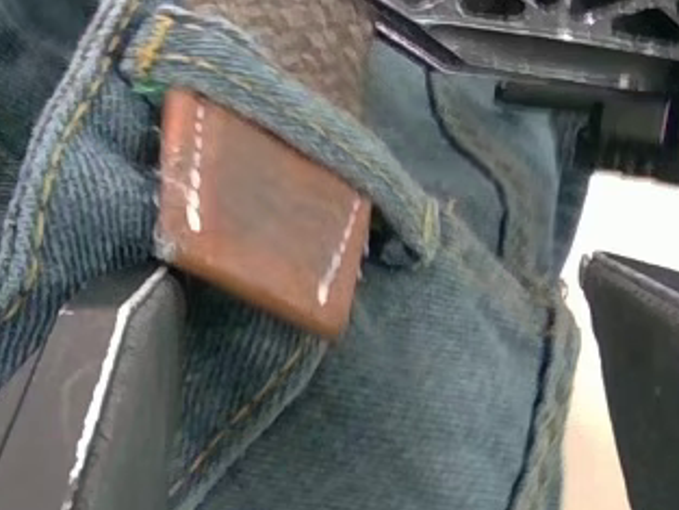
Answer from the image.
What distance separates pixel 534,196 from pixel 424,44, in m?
Looks like 0.056 metres.
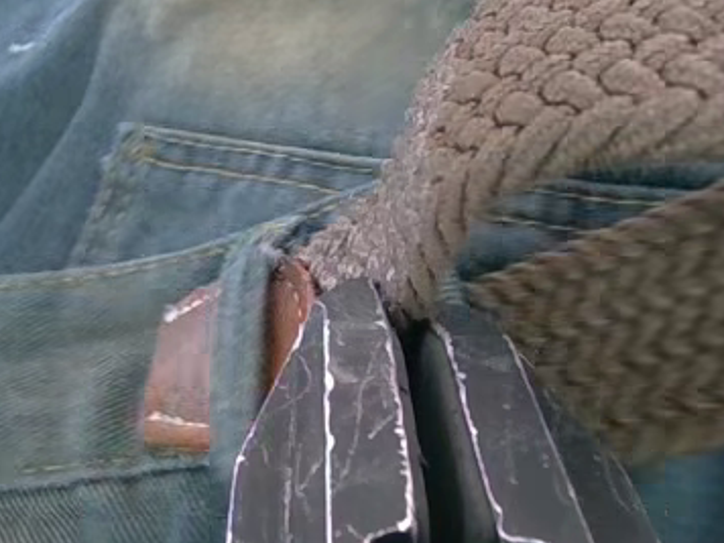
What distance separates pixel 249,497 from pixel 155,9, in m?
Looks like 0.148 metres.
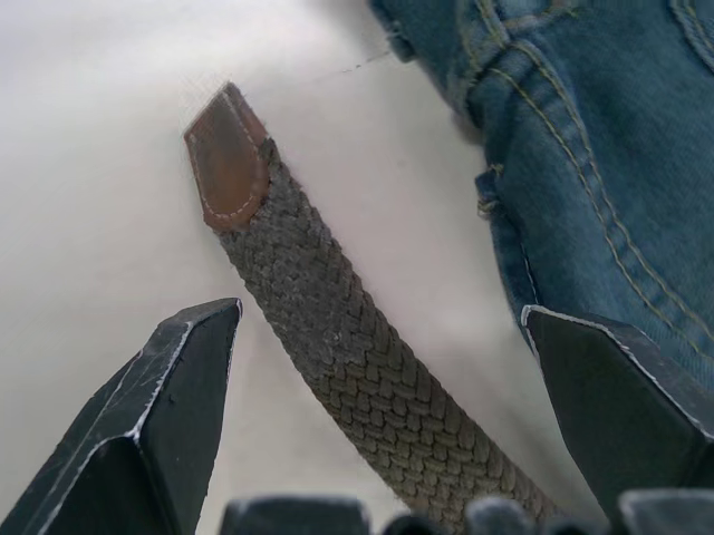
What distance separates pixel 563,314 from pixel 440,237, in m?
Looks like 0.044 metres.
